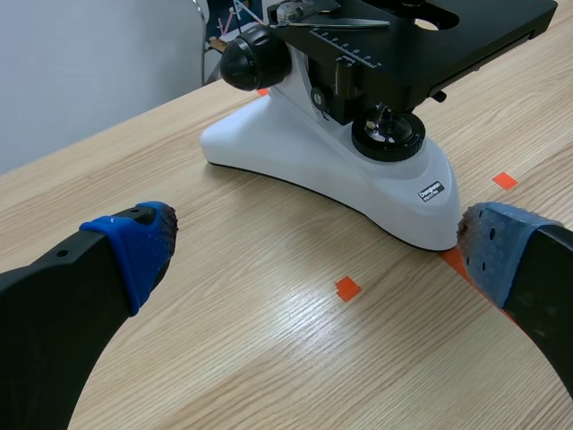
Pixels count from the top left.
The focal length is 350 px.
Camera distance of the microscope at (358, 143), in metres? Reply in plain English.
The microscope at (358, 143) sits about 0.308 meters away.
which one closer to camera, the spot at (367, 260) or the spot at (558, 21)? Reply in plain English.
The spot at (367, 260) is closer to the camera.
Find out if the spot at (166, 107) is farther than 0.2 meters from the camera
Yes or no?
yes
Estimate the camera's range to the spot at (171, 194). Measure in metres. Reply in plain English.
0.408 meters or so.
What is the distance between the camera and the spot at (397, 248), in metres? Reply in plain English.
The camera is 0.336 meters from the spot at (397, 248).
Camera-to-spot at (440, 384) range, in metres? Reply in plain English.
Its depth is about 0.263 meters.
